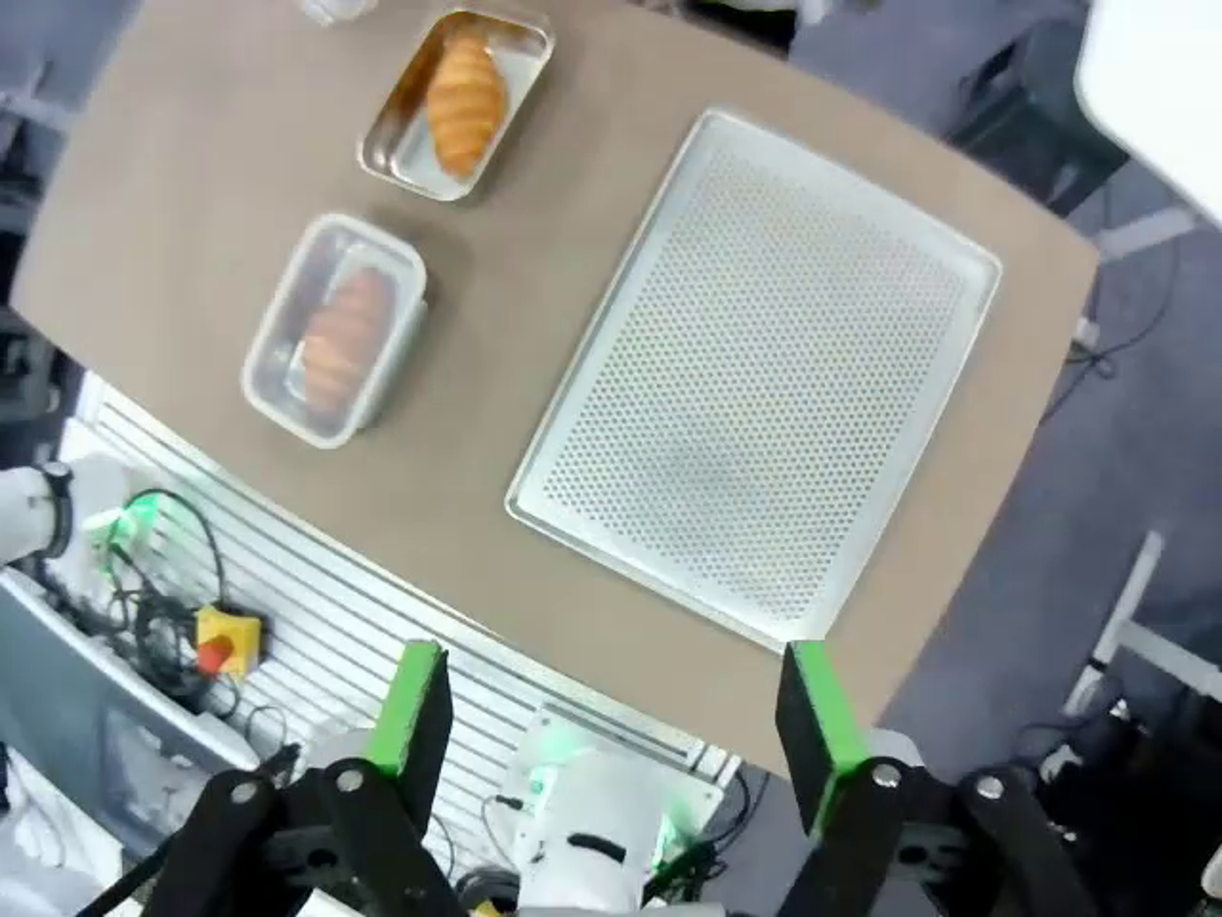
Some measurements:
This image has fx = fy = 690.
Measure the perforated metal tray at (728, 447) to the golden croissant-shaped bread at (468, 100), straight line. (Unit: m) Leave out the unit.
0.386

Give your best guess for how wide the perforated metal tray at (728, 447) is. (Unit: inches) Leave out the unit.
12.1

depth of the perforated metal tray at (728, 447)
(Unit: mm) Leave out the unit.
592

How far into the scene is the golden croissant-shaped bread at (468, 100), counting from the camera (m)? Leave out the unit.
0.545

